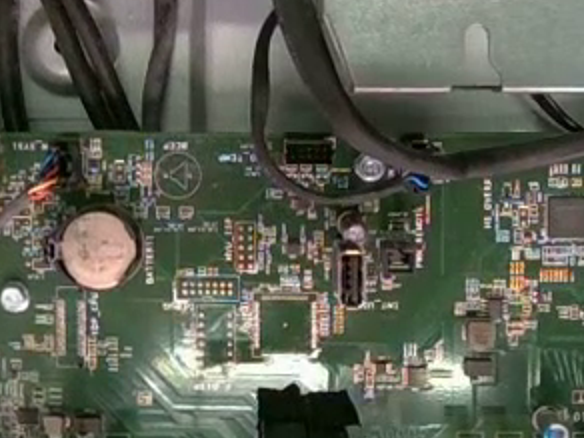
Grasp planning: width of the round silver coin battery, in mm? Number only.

21

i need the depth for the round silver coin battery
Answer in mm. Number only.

204

